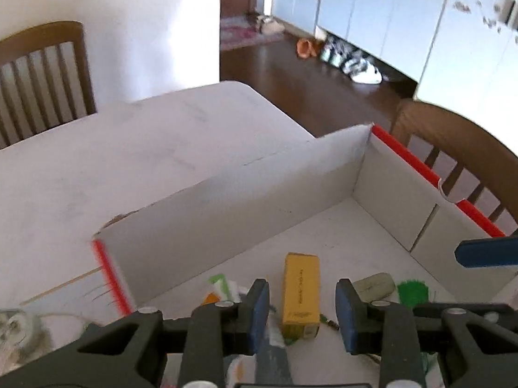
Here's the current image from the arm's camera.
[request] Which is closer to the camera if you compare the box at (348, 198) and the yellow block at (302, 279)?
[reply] yellow block
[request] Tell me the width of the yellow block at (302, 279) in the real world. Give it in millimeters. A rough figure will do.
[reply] 31
